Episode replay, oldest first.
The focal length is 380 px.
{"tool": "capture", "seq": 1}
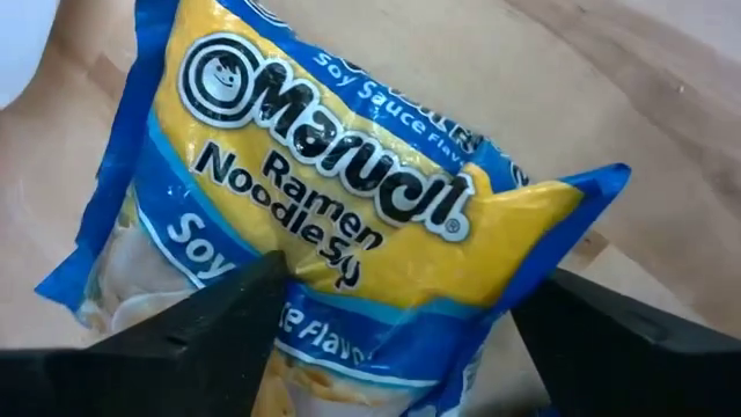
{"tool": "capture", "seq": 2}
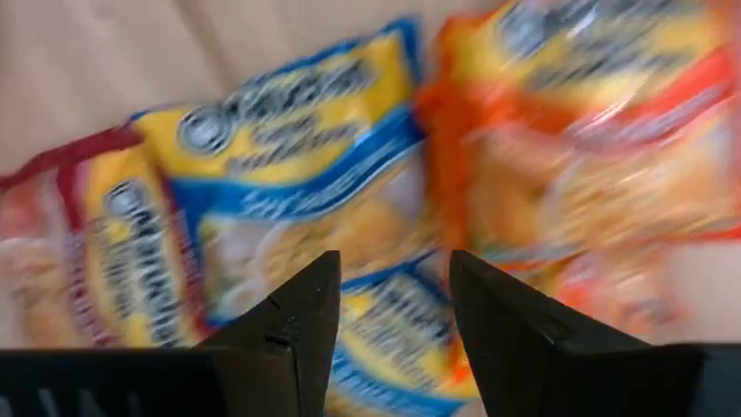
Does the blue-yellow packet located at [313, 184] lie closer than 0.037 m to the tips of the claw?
No.
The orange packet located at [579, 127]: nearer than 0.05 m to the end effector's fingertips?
No.
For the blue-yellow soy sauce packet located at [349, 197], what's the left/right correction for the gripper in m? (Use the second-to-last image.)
Left: 0.015 m.
